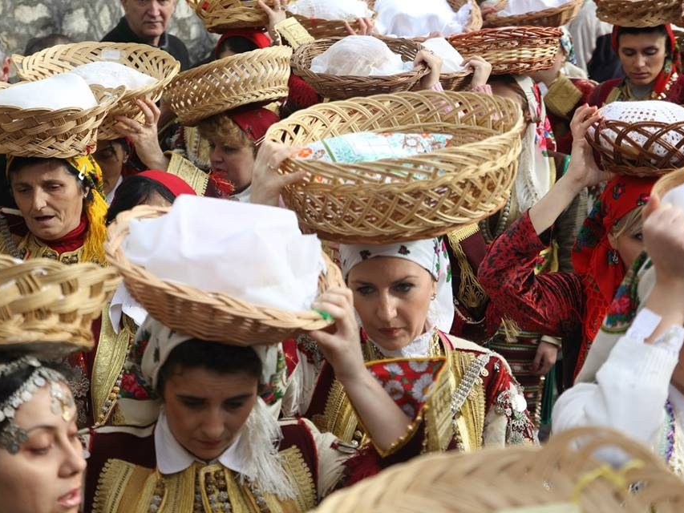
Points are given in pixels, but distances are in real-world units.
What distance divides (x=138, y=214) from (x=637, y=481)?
4.66ft

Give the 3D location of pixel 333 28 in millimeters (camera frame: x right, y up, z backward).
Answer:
(-47, 1228, -5660)

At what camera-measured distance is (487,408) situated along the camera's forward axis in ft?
10.7

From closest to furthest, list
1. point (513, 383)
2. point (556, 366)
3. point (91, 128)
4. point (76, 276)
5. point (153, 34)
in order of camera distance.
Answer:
1. point (76, 276)
2. point (513, 383)
3. point (91, 128)
4. point (556, 366)
5. point (153, 34)

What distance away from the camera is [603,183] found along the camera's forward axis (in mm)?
4823

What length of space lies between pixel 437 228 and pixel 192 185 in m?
2.31

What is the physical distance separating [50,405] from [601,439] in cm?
132

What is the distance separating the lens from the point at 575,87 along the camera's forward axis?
251 inches

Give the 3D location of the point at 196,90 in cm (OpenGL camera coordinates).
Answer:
(-69, 79, -497)

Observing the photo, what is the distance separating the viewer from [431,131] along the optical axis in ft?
10.8

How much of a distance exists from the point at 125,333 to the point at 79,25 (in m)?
4.51

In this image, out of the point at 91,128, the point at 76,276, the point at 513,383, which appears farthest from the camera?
the point at 91,128

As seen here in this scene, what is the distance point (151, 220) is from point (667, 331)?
3.96 feet

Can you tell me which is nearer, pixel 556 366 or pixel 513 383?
pixel 513 383

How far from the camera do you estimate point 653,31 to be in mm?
5807

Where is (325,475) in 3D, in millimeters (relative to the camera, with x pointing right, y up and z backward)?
(-44, -599, -2871)

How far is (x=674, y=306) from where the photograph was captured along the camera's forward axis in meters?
2.19

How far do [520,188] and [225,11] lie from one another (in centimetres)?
212

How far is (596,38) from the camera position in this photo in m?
8.64

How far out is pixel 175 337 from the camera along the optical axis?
2680 millimetres

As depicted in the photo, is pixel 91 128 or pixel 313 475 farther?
pixel 91 128

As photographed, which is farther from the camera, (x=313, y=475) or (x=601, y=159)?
(x=601, y=159)

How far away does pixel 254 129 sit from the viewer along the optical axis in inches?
198
